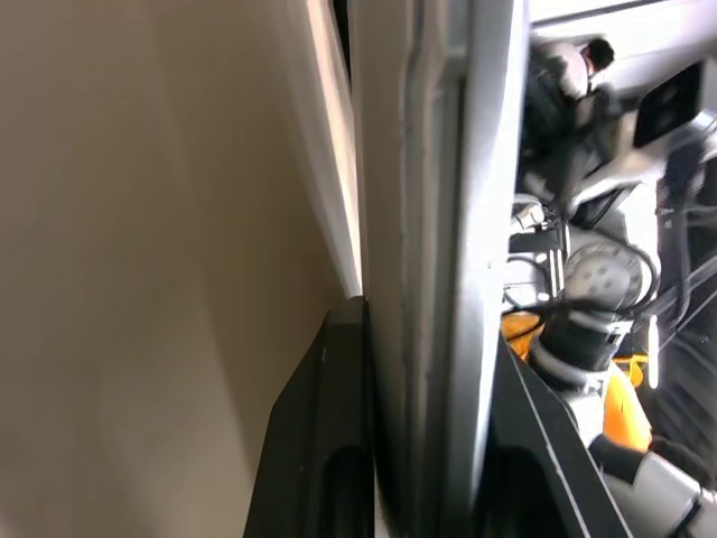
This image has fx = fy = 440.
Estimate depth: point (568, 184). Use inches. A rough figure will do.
Its depth is about 11 inches.

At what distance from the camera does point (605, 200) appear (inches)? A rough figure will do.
It's about 11 inches away.

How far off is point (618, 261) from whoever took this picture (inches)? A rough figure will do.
Depth: 12 inches.

